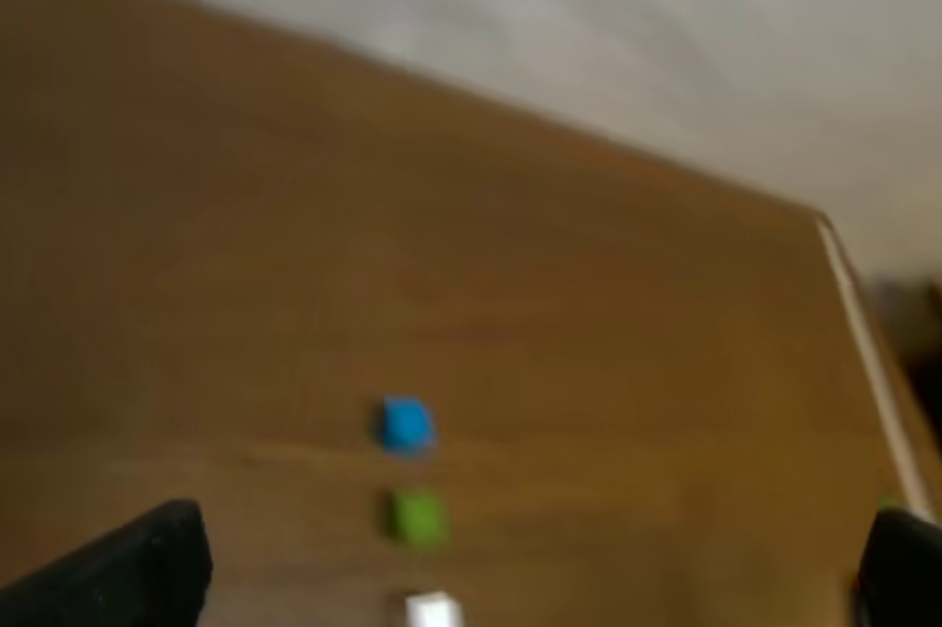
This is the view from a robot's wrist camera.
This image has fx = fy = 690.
**Question:** Check the distance from my fingertips to the green cube near x=417, y=507.
**Answer:** 35.1 cm.

**Question:** Is the blue cube near x=406, y=423 left or right of the robot hand?
**Answer:** Left.

**Question:** What's the z-distance of the blue cube near x=406, y=423 from the camera?
**Answer:** 45.3 cm.

